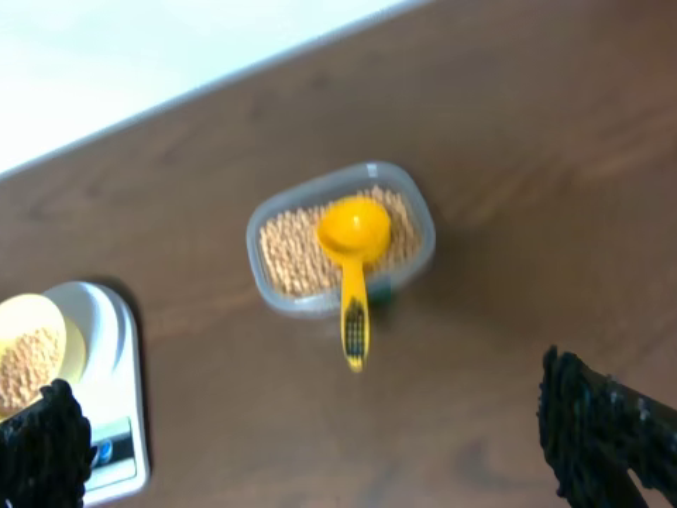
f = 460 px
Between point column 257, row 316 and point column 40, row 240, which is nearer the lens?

point column 257, row 316

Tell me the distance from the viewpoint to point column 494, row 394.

15.4 inches

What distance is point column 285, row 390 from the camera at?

16.6 inches

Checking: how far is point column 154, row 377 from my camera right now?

17.6 inches

